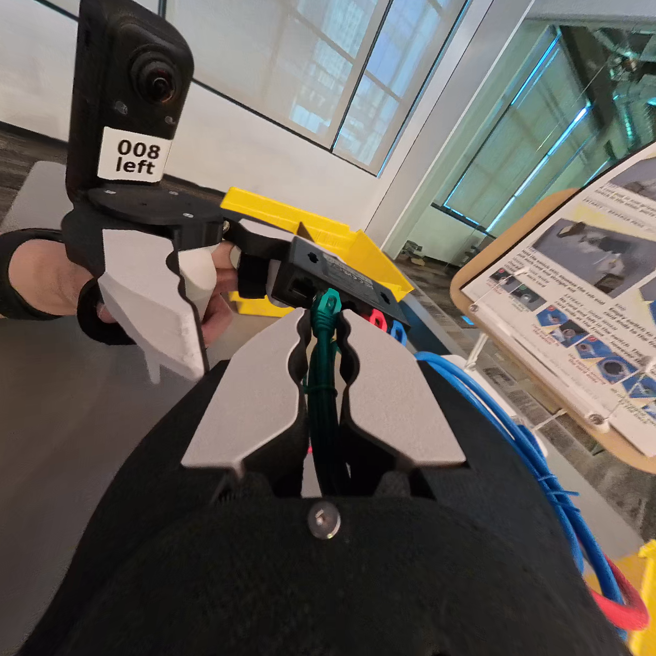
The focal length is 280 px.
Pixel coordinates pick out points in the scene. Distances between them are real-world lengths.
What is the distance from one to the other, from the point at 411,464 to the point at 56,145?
3053 millimetres

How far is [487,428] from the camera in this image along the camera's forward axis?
0.071 m

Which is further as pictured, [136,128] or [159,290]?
[136,128]

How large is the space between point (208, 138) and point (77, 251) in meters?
2.830

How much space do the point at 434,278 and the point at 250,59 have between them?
3.192 m

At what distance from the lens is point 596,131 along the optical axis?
446.4 centimetres

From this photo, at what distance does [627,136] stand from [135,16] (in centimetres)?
639.0

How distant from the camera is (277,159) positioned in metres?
2.651

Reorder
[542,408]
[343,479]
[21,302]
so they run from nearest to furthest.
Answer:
1. [343,479]
2. [21,302]
3. [542,408]

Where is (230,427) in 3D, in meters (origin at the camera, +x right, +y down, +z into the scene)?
(-0.025, 0.026, 0.072)

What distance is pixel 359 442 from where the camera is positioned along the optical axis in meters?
0.070

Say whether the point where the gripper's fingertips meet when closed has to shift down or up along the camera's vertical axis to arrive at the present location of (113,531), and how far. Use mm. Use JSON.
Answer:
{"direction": "down", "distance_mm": 45}

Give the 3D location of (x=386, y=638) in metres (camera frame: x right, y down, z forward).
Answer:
(0.008, 0.043, 0.038)

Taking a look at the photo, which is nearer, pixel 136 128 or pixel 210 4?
pixel 136 128

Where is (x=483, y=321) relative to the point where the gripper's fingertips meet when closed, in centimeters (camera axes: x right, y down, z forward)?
(23.1, -0.2, 26.0)

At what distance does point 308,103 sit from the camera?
2512 millimetres

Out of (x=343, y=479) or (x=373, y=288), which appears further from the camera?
(x=373, y=288)

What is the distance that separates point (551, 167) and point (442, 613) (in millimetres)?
6530

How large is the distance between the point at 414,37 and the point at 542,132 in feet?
9.173

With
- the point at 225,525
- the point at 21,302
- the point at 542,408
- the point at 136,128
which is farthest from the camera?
the point at 542,408

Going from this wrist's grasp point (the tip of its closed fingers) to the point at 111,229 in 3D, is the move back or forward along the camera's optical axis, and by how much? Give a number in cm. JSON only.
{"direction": "back", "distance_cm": 1.8}

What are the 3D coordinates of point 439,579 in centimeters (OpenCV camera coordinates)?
(1.8, 4.0, 4.3)

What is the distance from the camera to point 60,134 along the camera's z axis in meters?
1.934

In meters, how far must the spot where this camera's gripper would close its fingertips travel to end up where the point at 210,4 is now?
2.898

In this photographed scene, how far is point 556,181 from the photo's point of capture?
4.935 metres

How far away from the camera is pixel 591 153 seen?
4.818 m

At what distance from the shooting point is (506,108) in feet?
11.432
